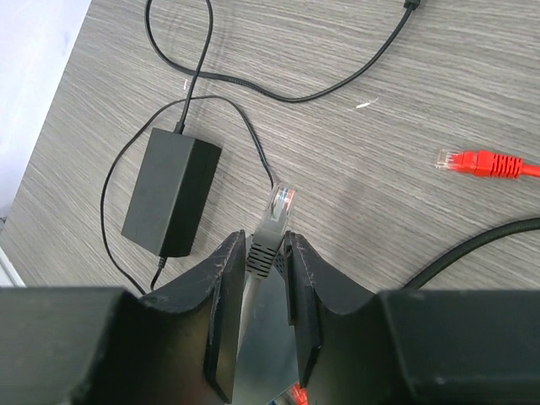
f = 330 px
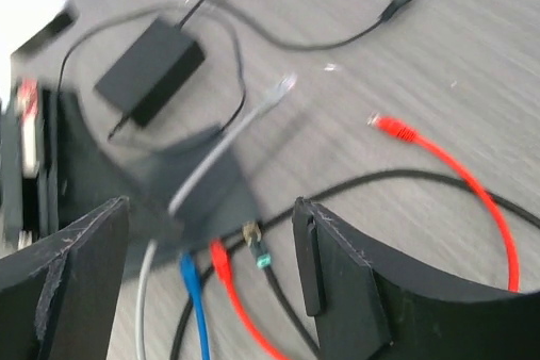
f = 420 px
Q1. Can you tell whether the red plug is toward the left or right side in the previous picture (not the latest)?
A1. right

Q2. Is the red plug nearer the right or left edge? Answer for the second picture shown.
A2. right

